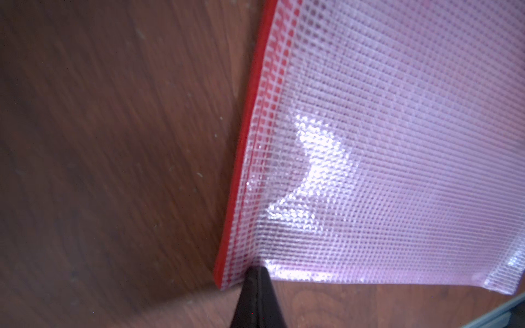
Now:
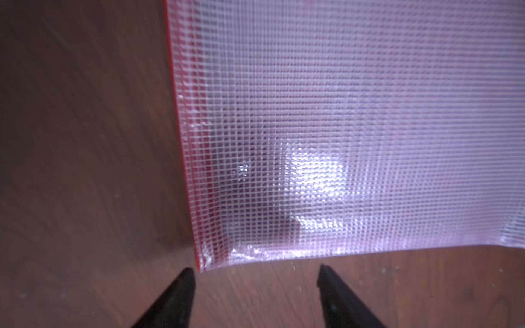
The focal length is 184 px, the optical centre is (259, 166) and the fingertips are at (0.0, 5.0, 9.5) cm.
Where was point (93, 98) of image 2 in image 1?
out of view
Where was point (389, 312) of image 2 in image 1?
[370, 320]
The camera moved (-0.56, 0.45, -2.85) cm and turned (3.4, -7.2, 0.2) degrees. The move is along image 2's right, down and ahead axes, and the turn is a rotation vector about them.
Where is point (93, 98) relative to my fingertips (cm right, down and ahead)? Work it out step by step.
Match in image 1: out of view, so can't triangulate
Estimated depth: about 8.8 cm
Right of the camera: about -8.0 cm
Down from the camera: about -3.1 cm
From the fingertips = (right, down, depth) - fingertips = (-8.0, -3.1, 8.8) - (0.0, 5.0, 9.5) = (-8.0, -8.1, -0.7) cm
If I closed now, would that point be between the fingertips? no
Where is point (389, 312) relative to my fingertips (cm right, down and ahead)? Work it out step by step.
Match in image 1: (370, 320)
Lens distortion: small
Corrected for the turn = (370, 320) rotated by (-3.4, 7.2, -0.2) degrees = (413, 355)
Parallax in y = 355 - 312 = 43 px
Pixels from centre = 355 - 166 = 189 px
Depth = (focal length * move down - pixels from centre * move ahead) / parallax = (184 * 0.45 - 189 * (-2.85)) / 43 = (82.8 - (-538.65)) / 43 = 621.45 / 43 = 14.5 cm
Right of the camera: about 10.3 cm
Down from the camera: about 10.9 cm
From the fingertips = (right, down, depth) - fingertips = (10.3, 10.9, 14.5) - (0.0, 5.0, 9.5) = (10.3, 5.9, 5.0) cm
If I closed now, would that point be between the fingertips? no
